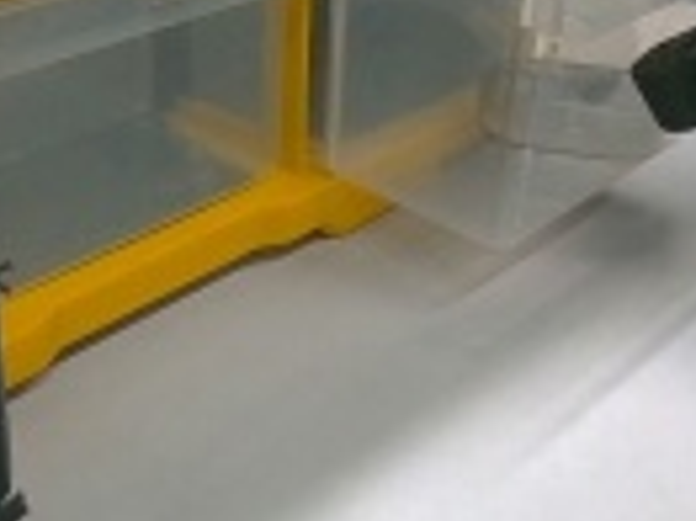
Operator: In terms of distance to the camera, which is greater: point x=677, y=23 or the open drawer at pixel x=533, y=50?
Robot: Looks like point x=677, y=23.
